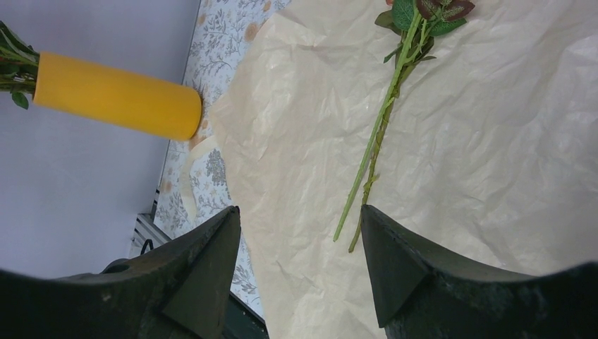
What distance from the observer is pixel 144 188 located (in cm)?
84.4

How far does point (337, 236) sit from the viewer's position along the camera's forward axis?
389mm

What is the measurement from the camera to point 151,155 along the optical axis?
0.83 metres

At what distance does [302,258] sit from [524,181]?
0.27 meters

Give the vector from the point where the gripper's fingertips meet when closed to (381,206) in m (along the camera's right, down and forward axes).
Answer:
(0.093, 0.021, 0.204)

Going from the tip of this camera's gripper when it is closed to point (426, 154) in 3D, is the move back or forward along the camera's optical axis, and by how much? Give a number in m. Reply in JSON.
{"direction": "forward", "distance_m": 0.175}

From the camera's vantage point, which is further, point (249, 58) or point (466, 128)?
point (249, 58)

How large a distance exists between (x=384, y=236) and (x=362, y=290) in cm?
28.1

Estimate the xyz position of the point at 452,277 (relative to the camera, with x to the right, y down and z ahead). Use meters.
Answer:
(0.031, 0.022, 0.063)

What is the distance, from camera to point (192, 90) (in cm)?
65.8

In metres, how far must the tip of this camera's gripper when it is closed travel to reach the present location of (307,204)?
0.28

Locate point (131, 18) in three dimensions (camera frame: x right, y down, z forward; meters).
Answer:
(-0.390, -0.354, 0.690)

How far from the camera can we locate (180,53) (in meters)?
0.79

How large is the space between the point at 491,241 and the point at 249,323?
37.4 cm

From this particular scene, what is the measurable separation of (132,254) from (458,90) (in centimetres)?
87.1

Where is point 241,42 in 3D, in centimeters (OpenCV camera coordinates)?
(-11.8, -25.6, 59.3)

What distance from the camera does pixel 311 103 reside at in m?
0.45

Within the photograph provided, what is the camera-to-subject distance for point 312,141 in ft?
1.43

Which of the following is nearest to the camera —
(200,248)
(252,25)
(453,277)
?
(453,277)

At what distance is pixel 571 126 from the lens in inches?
9.74

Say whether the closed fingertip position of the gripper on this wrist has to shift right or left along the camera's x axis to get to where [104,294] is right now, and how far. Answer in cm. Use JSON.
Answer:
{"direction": "left", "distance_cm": 3.1}

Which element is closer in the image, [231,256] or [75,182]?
[231,256]

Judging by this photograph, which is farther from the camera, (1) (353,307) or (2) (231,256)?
(1) (353,307)

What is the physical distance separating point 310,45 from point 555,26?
289mm

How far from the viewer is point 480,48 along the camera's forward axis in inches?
11.83

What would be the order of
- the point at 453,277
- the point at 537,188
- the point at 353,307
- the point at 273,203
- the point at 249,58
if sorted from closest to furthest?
the point at 453,277 < the point at 537,188 < the point at 353,307 < the point at 273,203 < the point at 249,58
